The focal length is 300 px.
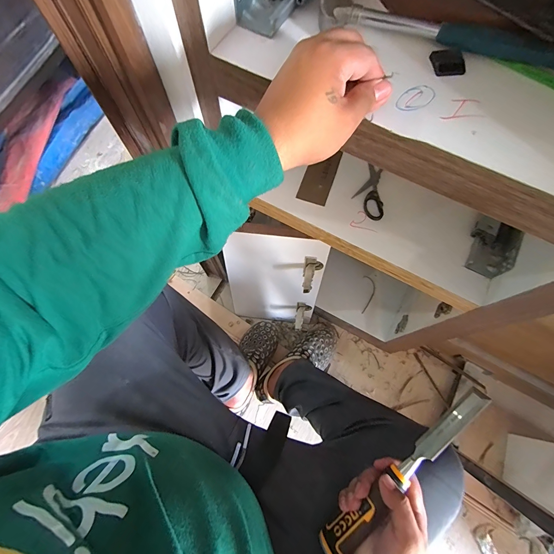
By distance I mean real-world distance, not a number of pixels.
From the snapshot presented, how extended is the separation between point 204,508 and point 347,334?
0.680 metres

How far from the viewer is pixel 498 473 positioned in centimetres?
78.6

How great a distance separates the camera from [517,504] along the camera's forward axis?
1.713ft

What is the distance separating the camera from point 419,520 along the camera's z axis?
1.130 ft

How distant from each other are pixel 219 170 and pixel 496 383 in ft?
3.303

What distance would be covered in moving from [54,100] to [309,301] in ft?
3.929

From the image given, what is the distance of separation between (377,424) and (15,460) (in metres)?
0.470

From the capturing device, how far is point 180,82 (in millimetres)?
335

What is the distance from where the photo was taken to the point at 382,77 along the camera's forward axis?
0.825ft

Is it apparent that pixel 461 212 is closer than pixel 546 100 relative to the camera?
No

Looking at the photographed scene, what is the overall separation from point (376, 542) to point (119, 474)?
0.292 meters

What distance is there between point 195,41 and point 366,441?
1.879 ft

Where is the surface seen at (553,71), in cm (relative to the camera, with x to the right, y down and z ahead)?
(26.5, -19.7, 28.9)

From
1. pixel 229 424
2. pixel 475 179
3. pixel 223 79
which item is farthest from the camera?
pixel 229 424

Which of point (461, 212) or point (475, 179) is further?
point (461, 212)

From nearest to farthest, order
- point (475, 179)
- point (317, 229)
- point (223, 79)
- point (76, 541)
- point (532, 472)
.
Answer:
point (76, 541) < point (475, 179) < point (223, 79) < point (317, 229) < point (532, 472)

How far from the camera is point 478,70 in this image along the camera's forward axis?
0.968 ft

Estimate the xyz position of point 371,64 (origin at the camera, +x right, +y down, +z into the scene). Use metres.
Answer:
(0.075, -0.168, 0.240)

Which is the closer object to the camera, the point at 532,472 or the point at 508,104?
the point at 508,104

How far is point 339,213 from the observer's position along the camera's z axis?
1.621 feet

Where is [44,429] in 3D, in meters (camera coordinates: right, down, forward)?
(-0.338, 0.221, 0.439)

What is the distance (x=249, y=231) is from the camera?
0.615 m

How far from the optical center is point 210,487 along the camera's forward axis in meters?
0.309
